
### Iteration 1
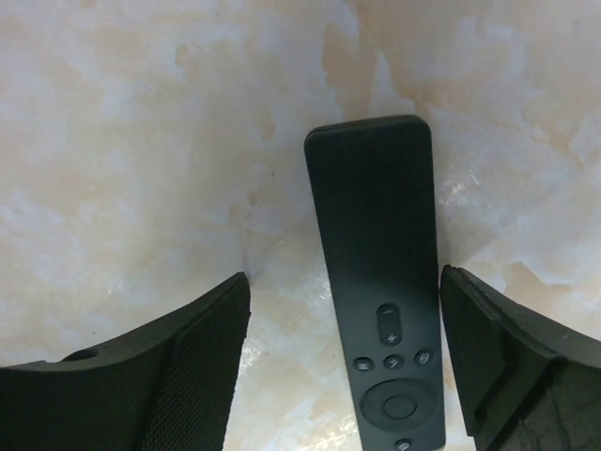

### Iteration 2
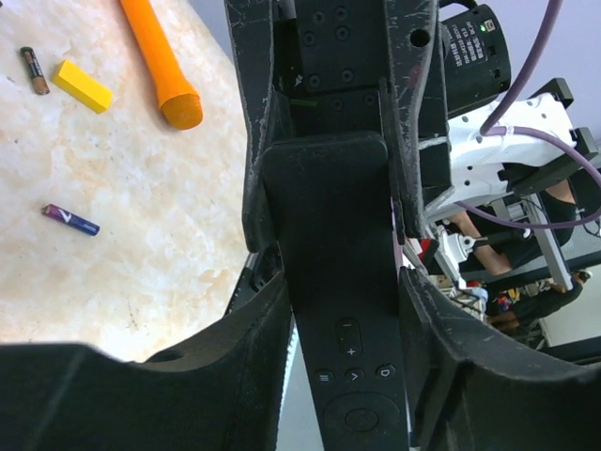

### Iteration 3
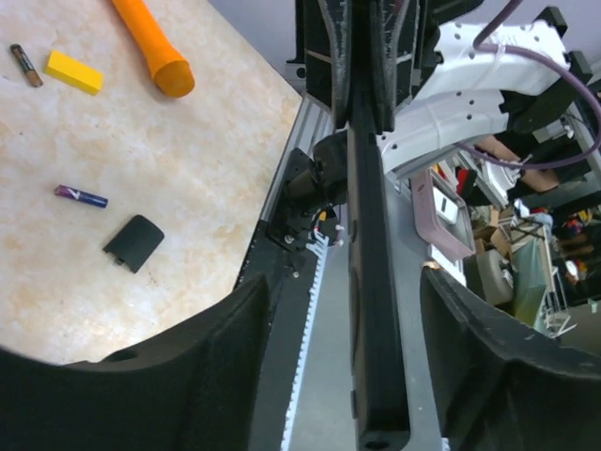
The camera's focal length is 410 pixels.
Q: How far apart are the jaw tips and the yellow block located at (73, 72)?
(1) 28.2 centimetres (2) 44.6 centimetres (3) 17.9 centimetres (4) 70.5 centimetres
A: (2) 44.6 centimetres
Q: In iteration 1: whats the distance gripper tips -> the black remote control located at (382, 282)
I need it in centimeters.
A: 1.3 centimetres
